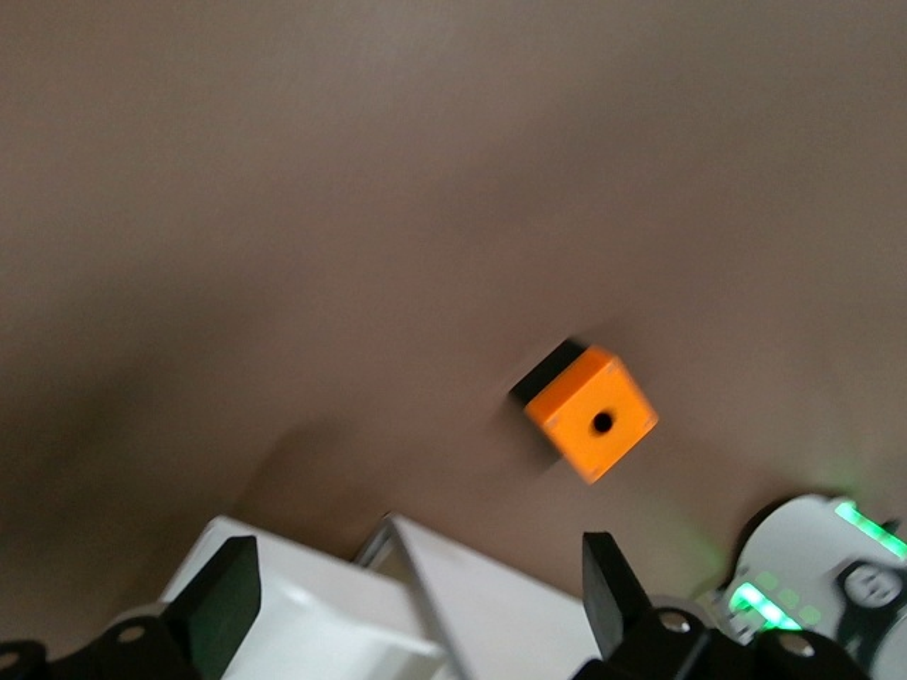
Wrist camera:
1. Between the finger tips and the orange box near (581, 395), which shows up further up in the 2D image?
The orange box near (581, 395)
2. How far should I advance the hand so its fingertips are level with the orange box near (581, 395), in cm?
Roughly 24.2 cm
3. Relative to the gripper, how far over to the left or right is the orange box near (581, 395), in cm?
10.5 cm to the right
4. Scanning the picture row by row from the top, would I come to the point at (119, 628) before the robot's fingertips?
No
